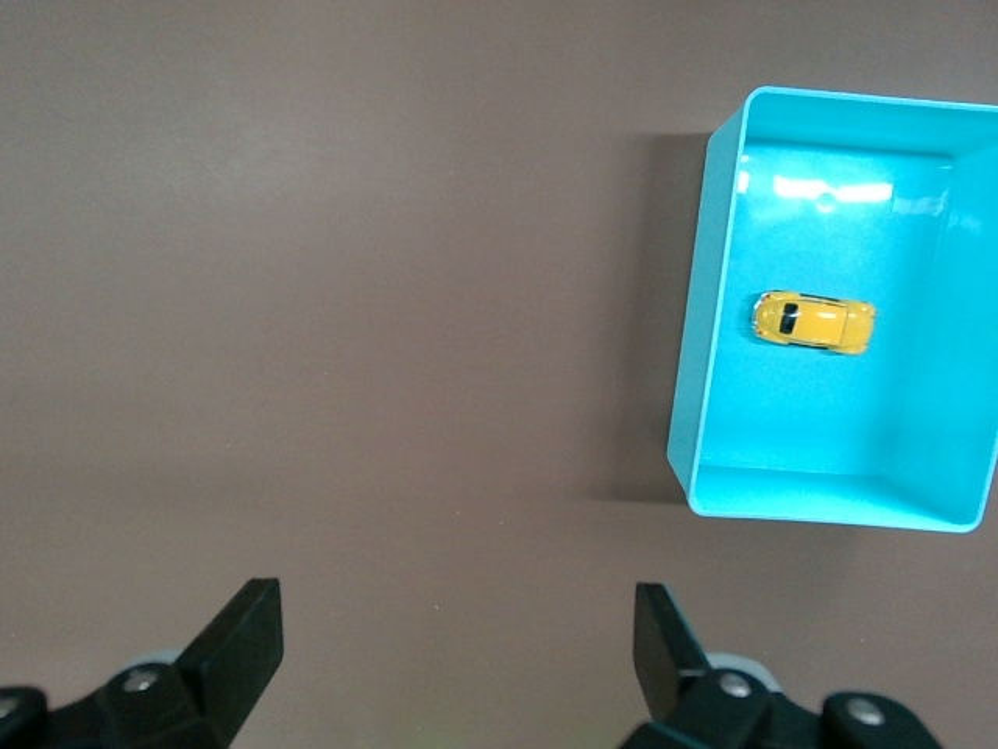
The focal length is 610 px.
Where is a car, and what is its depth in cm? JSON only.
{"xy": [811, 320], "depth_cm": 51.7}
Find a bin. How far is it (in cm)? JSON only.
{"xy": [705, 312], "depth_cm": 47.2}
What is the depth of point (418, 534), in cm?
58.6
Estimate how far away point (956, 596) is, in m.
0.604
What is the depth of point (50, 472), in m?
0.570
